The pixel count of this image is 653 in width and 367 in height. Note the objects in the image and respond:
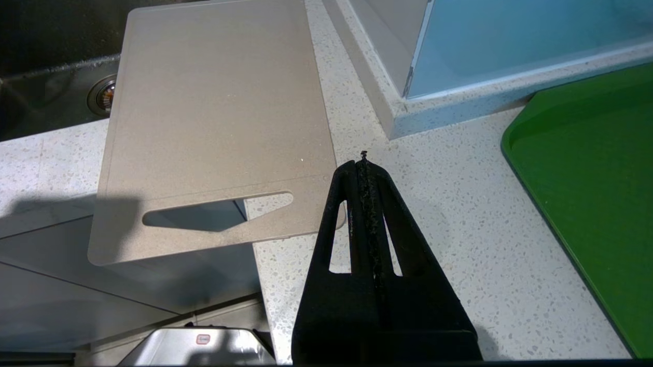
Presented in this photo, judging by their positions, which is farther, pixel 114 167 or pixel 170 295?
pixel 170 295

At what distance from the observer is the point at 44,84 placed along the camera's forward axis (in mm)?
714

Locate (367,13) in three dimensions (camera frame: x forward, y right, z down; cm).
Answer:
(34.5, 4.3, -17.6)

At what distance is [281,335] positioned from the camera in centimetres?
27.9

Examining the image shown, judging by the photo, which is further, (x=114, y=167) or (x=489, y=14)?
(x=114, y=167)

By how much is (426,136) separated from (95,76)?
72.7 cm

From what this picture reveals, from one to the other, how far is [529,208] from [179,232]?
340mm

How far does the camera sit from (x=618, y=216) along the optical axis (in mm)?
319

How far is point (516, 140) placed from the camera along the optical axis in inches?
14.08

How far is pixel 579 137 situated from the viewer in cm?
36.1

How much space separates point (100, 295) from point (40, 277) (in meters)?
0.165

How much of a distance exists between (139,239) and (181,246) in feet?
0.140

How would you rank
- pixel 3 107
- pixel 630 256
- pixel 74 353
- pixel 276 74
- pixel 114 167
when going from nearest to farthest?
pixel 630 256 → pixel 114 167 → pixel 276 74 → pixel 3 107 → pixel 74 353

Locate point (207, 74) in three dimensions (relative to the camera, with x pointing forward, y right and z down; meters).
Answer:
(0.410, -0.146, -0.133)

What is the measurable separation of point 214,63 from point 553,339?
1.485 ft

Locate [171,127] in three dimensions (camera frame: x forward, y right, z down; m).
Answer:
(0.375, -0.174, -0.063)

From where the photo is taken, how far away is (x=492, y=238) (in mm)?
309

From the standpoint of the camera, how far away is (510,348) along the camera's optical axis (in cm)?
26.5

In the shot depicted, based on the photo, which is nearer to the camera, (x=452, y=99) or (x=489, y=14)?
(x=489, y=14)

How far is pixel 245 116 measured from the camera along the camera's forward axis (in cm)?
37.8

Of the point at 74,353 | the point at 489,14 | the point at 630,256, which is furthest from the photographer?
the point at 74,353

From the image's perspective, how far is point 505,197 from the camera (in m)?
0.328

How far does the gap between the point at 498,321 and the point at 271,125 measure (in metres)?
0.290
